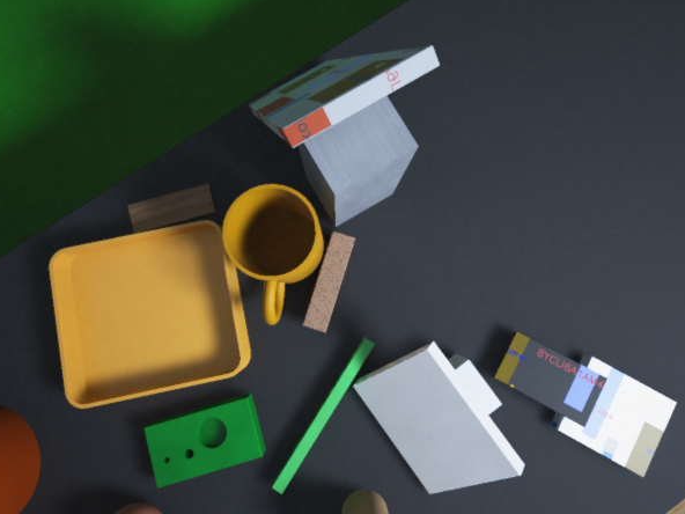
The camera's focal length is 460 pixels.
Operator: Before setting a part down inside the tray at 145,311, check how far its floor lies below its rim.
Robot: 27 mm
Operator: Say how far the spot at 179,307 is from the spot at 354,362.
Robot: 177 mm
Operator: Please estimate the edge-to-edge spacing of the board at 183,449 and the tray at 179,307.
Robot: 23 mm
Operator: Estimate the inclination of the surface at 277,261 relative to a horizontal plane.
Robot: 0 degrees
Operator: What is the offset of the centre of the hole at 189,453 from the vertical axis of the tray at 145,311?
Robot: 133 mm
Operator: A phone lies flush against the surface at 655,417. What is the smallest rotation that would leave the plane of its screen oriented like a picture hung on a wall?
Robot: 90 degrees
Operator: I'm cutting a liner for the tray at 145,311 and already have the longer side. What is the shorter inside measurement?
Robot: 138 mm
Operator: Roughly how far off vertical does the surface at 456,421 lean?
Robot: 45 degrees
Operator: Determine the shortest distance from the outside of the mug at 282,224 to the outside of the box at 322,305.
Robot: 4 mm
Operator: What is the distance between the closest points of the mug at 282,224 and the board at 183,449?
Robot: 77 mm
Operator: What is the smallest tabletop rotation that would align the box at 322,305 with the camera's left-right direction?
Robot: 72 degrees
